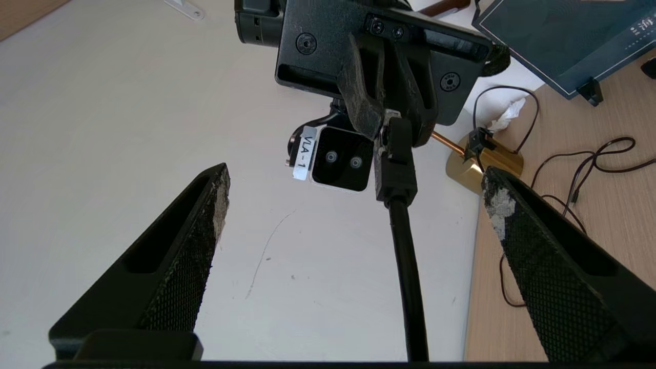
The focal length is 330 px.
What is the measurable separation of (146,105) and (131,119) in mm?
35

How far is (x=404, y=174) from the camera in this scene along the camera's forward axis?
0.104 metres

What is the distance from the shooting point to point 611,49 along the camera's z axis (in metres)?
0.579

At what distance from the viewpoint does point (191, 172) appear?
52.0 cm

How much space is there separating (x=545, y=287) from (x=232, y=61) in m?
0.675

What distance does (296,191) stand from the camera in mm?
582

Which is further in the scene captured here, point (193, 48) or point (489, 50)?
point (193, 48)

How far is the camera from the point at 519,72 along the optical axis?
0.772m

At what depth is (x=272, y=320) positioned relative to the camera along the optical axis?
473 millimetres

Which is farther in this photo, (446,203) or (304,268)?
(446,203)

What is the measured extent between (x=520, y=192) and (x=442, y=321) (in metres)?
0.561

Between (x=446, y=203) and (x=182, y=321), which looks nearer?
(x=182, y=321)

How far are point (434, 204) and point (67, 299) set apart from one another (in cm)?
62.4

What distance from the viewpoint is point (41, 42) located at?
50.9 centimetres

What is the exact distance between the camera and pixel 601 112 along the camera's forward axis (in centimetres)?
58.1

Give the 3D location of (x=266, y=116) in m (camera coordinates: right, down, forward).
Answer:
(-0.115, -0.137, 0.625)

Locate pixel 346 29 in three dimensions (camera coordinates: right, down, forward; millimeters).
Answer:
(10, -81, 168)
